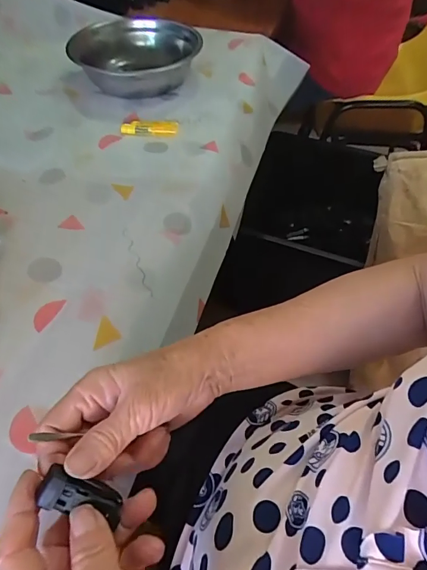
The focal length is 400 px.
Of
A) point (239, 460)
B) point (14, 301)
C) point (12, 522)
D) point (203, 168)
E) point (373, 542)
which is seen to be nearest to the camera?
point (373, 542)

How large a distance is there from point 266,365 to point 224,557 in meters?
0.128

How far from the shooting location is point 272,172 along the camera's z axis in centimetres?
103.4

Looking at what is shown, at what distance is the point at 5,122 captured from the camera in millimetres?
564

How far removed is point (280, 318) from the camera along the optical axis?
319 mm

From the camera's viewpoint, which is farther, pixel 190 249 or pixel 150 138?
pixel 150 138

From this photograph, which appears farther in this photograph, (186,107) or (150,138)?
(186,107)

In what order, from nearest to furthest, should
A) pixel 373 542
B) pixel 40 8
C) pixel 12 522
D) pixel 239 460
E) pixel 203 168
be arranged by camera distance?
1. pixel 373 542
2. pixel 12 522
3. pixel 239 460
4. pixel 203 168
5. pixel 40 8

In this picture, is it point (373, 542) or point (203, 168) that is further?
point (203, 168)

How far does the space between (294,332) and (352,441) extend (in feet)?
0.310

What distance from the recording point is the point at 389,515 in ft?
0.615

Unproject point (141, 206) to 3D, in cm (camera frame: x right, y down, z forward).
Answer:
(-8.3, -9.0, 45.7)

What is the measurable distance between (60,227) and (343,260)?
0.566 m

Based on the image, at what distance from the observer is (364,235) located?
1.034 metres

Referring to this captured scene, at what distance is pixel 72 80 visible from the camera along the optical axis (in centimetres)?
65.0

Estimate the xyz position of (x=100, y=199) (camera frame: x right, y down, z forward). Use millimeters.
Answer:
(-136, -103, 475)

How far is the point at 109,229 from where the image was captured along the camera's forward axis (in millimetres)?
438

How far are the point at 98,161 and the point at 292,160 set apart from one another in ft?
2.189

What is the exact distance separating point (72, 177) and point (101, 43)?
300 millimetres

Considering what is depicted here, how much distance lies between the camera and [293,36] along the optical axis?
2.913ft

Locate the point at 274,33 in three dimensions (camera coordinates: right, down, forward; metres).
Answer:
(0.128, -0.529, 0.835)

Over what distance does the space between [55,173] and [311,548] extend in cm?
46.0

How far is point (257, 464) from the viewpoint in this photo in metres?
0.288
